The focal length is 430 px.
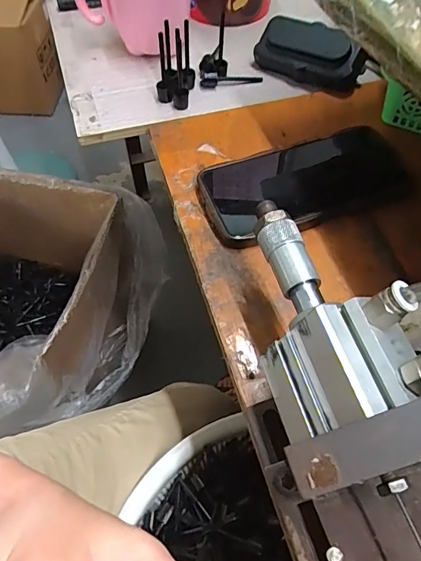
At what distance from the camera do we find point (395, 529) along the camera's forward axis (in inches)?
7.92

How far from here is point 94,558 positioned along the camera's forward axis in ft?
0.520

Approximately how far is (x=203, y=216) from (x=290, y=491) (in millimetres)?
211

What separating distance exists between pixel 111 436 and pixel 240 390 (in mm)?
213

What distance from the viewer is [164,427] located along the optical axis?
0.458m

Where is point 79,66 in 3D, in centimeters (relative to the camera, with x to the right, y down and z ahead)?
(-13.8, -22.5, 44.9)

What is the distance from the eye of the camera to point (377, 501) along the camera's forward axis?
0.683 ft

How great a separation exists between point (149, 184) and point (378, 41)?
43.16 inches

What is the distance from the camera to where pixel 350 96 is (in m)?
0.416

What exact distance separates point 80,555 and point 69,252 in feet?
2.790

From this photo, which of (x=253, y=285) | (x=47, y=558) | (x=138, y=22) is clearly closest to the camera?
(x=47, y=558)

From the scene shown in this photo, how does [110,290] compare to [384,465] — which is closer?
[384,465]

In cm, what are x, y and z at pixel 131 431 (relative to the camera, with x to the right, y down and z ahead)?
(-8.1, 15.5, 43.7)

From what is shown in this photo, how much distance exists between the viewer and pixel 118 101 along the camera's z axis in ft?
1.389

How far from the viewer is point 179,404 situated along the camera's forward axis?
19.51 inches

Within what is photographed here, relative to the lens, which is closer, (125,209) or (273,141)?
(273,141)

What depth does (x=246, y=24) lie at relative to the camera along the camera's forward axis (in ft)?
1.625

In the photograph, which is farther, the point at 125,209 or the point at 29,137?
the point at 29,137

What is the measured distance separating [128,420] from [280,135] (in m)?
0.322

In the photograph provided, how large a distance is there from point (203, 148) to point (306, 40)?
0.528 ft

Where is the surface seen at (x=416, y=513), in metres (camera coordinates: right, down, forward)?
(0.097, 0.110, 0.202)

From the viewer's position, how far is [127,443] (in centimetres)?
42.5

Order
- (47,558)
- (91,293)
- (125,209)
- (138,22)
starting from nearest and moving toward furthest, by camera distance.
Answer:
(47,558) → (138,22) → (91,293) → (125,209)
